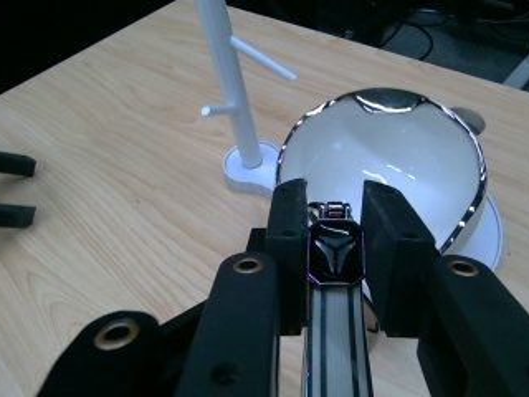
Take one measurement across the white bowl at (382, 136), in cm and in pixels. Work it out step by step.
True size: about 12.4 cm
Edge pixels: (298, 122), (483, 194)
Apparent size = sqrt((483 - 298)^2 + (194 - 122)^2) = 199 px
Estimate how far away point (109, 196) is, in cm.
36.3
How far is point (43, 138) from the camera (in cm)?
43.5
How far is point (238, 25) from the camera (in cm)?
56.0
